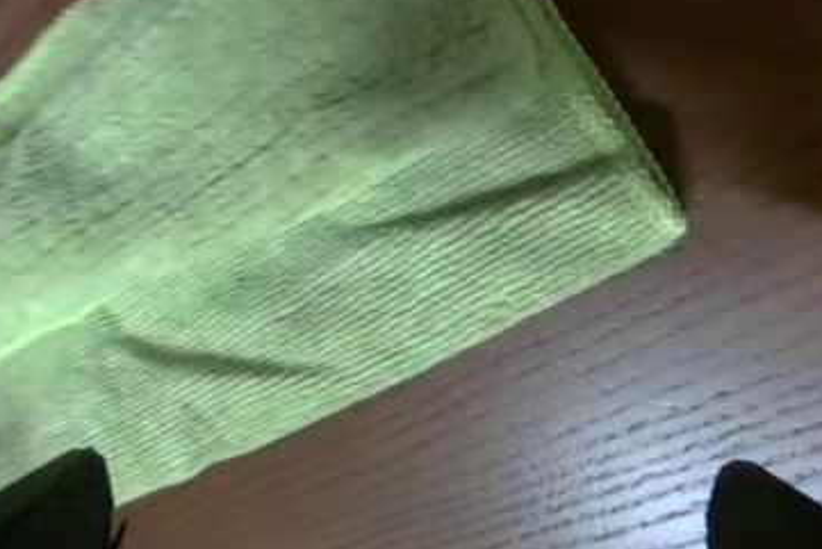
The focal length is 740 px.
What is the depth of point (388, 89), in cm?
14.9
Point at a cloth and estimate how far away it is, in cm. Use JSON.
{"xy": [299, 167], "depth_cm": 16.1}
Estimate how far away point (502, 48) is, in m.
0.140
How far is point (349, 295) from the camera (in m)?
0.171
